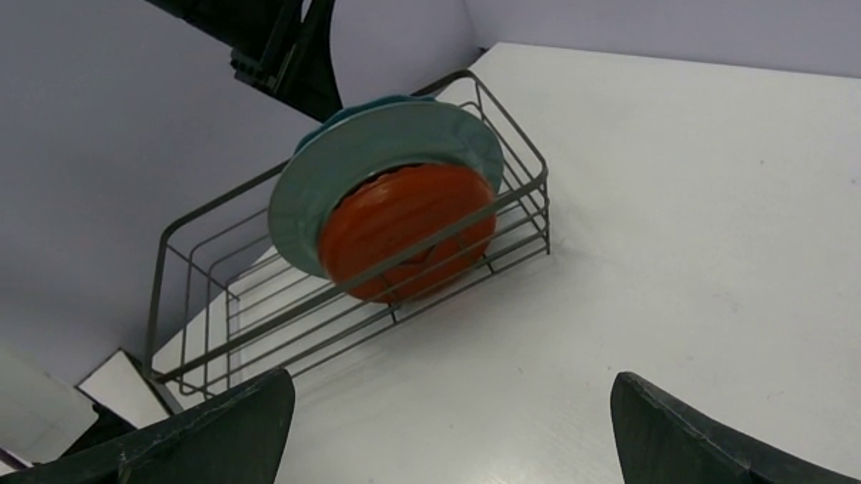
**Question:** Can you tell how far the larger grey-teal plate at x=307, y=202 is from the camera? (in cm) Digits only.
**Answer:** 45.4

**Question:** Is the tool tip left of the larger grey-teal plate at x=307, y=202?
**Answer:** no

